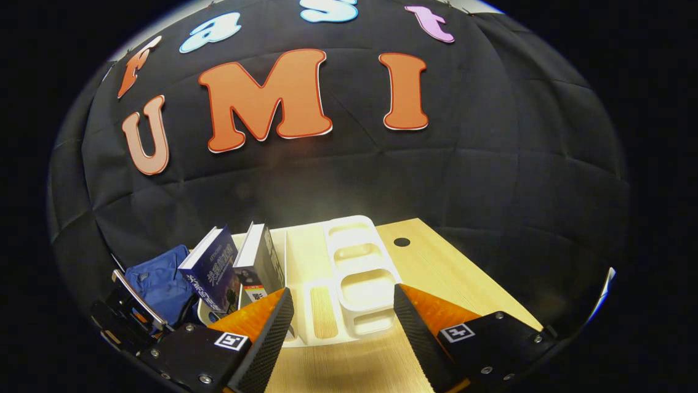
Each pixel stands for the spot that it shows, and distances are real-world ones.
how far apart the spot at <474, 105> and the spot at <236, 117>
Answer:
Approximately 0.796 metres
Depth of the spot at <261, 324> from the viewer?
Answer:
Approximately 0.081 metres
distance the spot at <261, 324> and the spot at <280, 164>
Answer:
Approximately 0.500 metres
